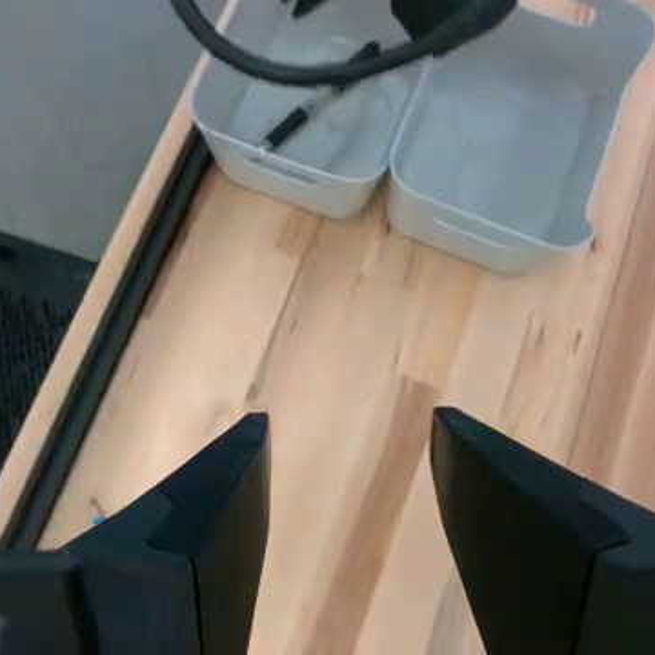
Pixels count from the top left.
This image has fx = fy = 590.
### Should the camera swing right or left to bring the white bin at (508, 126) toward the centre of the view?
right

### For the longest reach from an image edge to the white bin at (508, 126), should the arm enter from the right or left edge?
left

